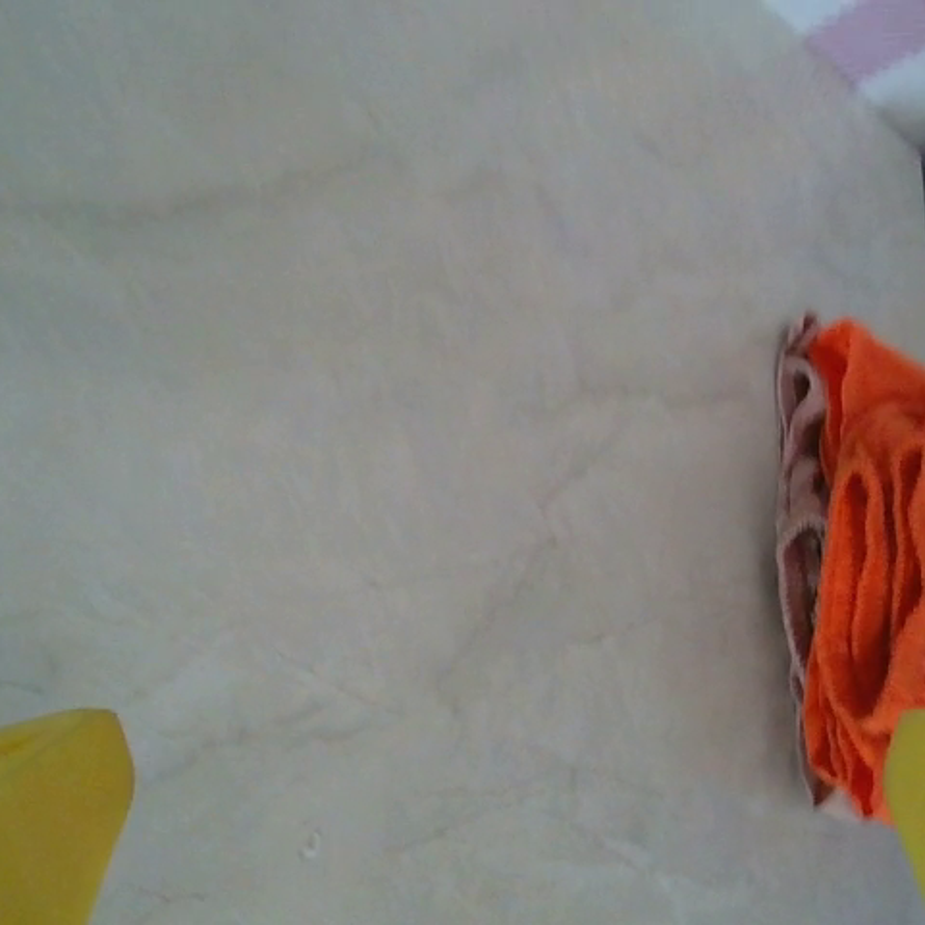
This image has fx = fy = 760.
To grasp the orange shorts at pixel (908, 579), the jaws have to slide right.
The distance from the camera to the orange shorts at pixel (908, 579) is 41 cm.
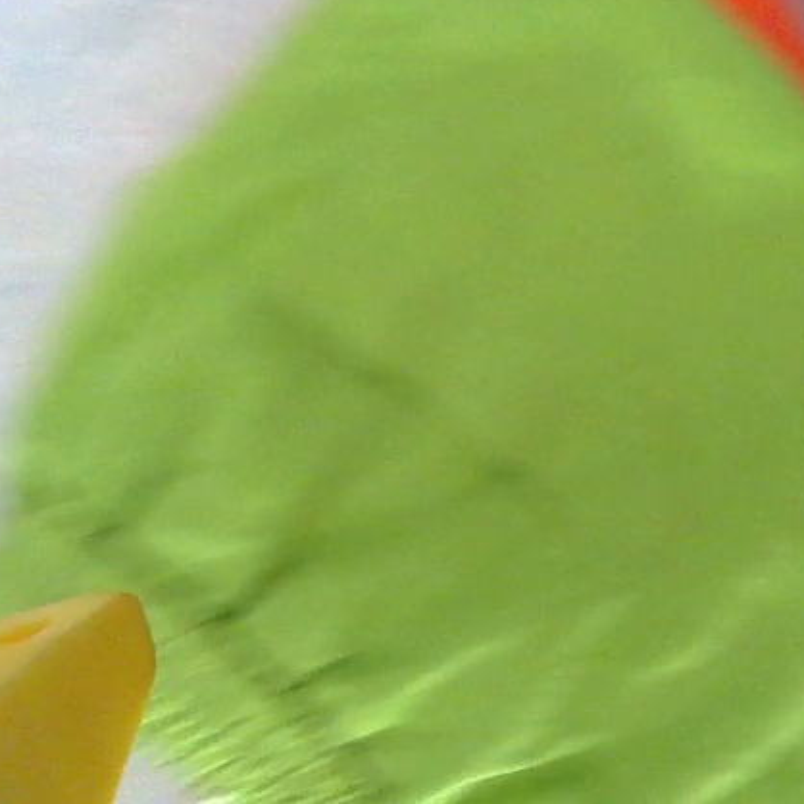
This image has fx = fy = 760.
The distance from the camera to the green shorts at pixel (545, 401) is 22 cm.
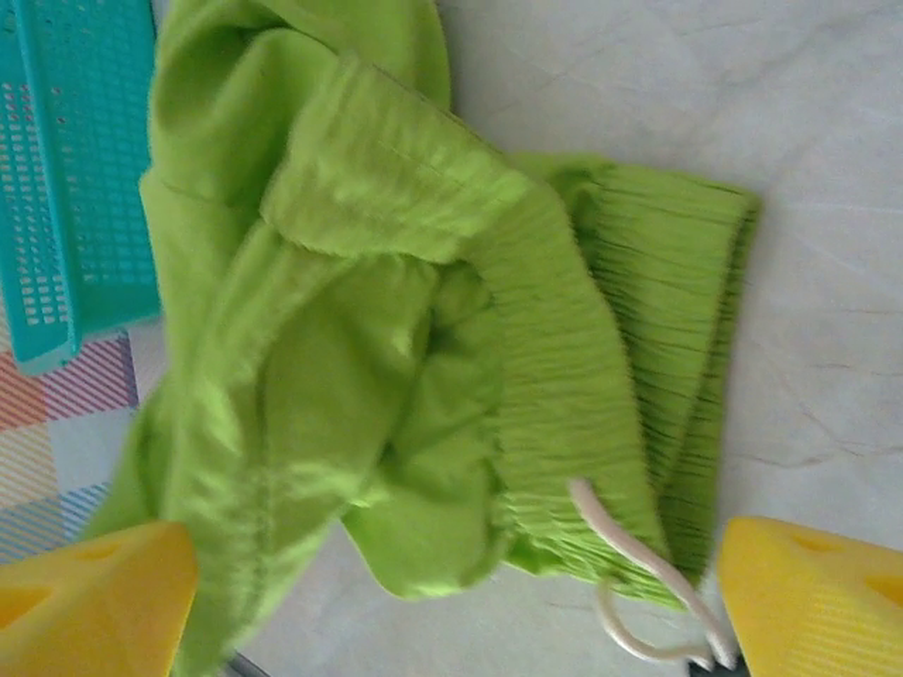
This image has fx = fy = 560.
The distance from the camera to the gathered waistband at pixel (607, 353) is 18 cm.
